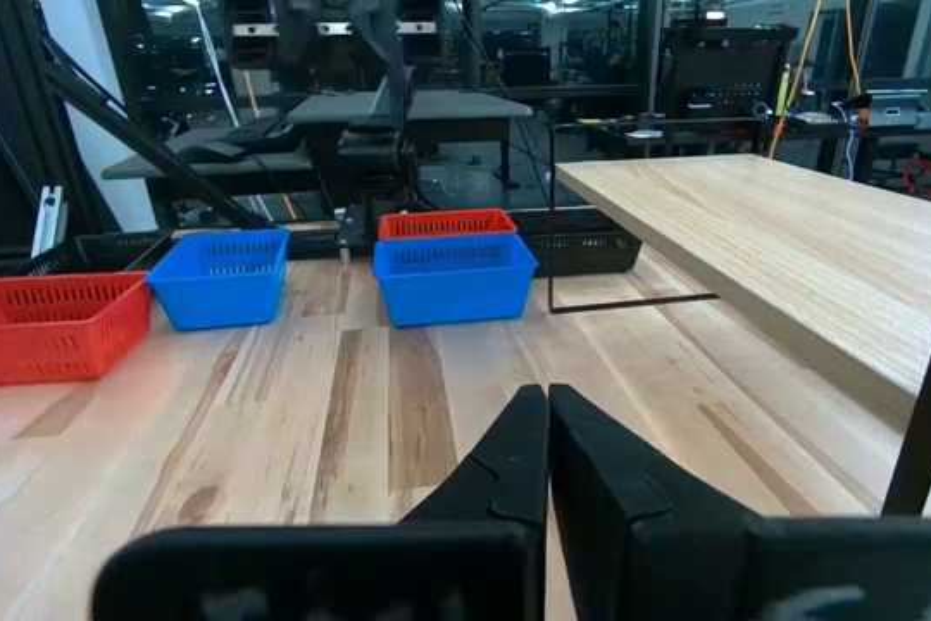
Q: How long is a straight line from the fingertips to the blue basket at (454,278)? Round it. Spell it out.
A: forty-two centimetres
